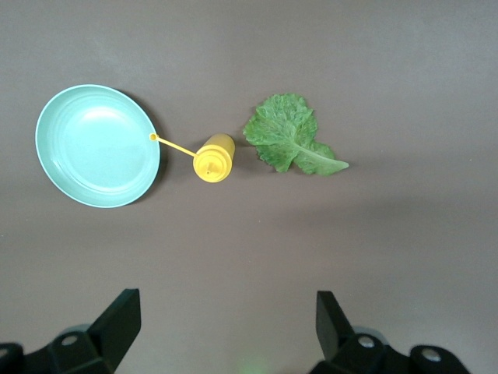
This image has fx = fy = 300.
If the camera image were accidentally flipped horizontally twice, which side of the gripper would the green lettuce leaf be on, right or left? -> right
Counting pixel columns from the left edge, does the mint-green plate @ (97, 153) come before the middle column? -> yes
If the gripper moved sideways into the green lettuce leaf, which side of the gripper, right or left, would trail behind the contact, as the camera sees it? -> left
